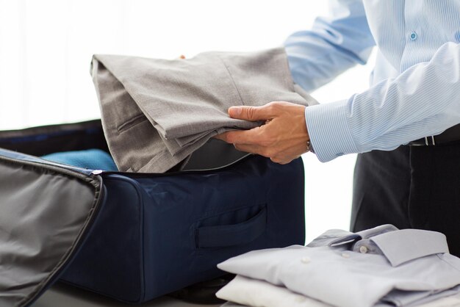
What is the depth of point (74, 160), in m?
1.753
